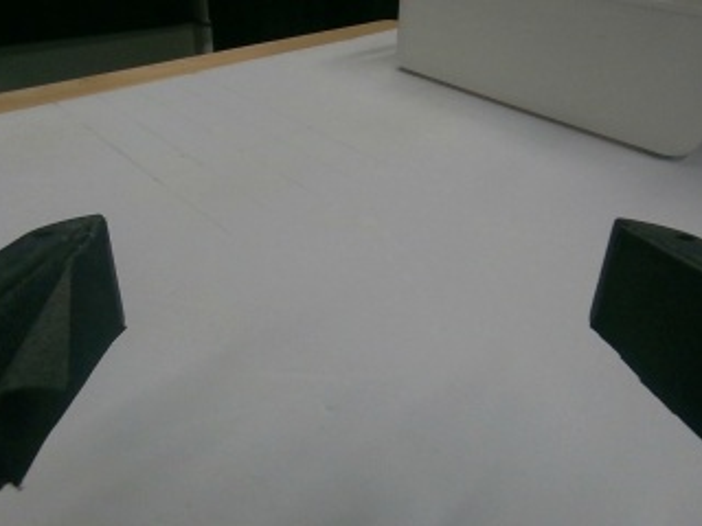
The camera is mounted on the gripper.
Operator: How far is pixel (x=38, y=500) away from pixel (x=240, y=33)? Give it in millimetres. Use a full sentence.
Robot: The Euclidean distance from pixel (x=38, y=500) to pixel (x=240, y=33) measures 1874 millimetres.
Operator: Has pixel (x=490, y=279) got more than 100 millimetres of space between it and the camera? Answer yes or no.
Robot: yes
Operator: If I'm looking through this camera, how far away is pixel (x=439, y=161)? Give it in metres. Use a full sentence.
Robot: From where the picture was taken, pixel (x=439, y=161) is about 0.324 metres away.
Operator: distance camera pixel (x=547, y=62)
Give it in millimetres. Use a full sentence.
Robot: Pixel (x=547, y=62) lies at roughly 363 millimetres from the camera.
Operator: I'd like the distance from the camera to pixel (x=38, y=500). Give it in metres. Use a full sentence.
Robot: Pixel (x=38, y=500) lies at roughly 0.135 metres from the camera.
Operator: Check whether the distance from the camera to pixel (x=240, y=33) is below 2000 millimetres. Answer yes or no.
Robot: yes
